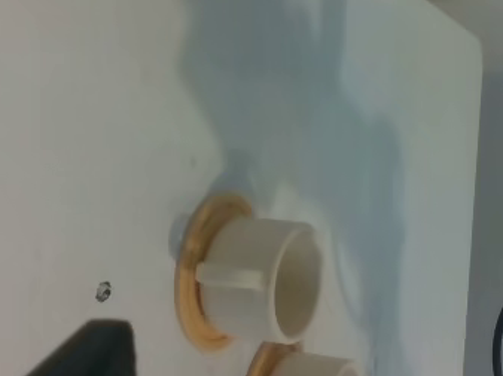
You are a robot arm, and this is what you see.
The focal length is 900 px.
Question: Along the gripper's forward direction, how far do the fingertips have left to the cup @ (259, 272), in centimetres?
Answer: 22.4 centimetres.

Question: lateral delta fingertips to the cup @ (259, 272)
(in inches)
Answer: Left by 1.7 inches.

